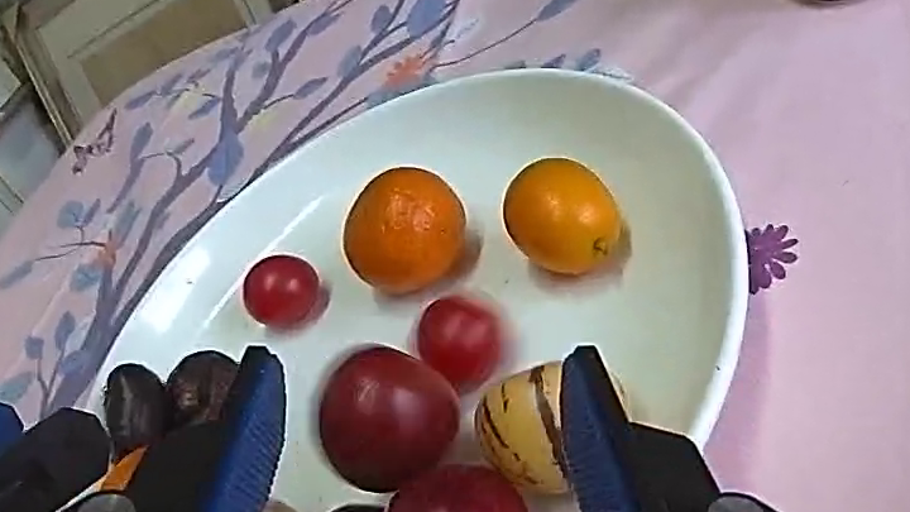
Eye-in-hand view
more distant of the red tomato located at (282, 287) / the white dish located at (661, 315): The red tomato.
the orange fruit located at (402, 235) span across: 4.3cm.
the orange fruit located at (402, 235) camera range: 27.0cm.
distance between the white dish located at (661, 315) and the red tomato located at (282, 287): 15.0cm.
